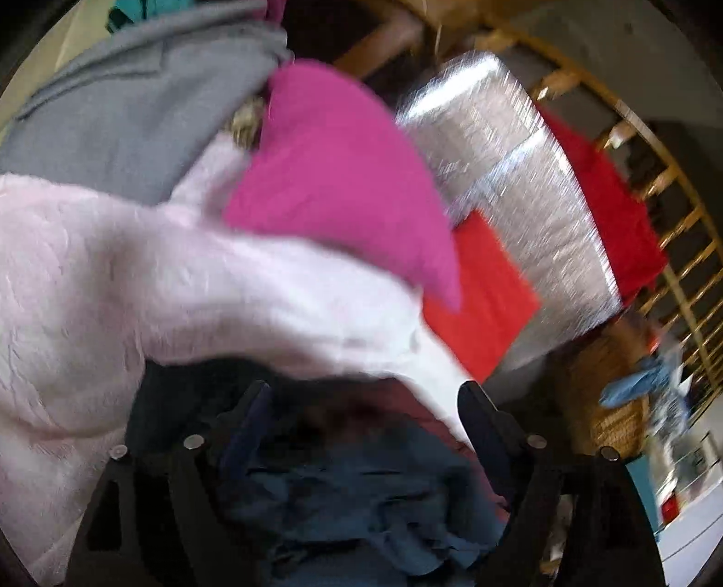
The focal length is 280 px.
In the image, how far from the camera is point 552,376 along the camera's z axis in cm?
86.7

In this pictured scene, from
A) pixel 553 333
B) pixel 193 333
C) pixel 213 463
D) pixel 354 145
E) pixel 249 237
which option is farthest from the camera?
pixel 553 333

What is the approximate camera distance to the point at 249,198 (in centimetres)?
20.1

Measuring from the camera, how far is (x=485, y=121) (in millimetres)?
623

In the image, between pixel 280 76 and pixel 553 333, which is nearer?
pixel 280 76

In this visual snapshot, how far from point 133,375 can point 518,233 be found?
913 mm

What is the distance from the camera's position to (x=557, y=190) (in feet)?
2.144

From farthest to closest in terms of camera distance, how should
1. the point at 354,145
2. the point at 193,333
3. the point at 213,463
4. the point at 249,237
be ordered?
the point at 249,237 > the point at 354,145 > the point at 193,333 > the point at 213,463

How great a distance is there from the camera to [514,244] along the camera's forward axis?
2.539 ft

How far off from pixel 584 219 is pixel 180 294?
996mm

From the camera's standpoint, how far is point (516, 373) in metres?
0.984

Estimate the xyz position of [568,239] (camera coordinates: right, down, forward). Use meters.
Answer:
(0.649, -0.180, 0.708)

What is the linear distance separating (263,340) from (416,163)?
283mm

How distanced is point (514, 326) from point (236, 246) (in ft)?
2.627

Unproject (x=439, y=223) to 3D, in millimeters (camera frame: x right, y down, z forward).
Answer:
(107, -96, 370)

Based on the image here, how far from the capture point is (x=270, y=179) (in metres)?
0.206

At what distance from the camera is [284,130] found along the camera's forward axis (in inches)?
8.79

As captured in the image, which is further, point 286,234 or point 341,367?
point 341,367

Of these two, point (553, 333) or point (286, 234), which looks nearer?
point (286, 234)

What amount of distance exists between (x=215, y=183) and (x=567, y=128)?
91.3 centimetres

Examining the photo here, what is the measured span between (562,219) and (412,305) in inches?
24.64

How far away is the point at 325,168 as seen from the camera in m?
0.227

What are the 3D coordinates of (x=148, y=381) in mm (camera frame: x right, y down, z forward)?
(-147, 58, 147)
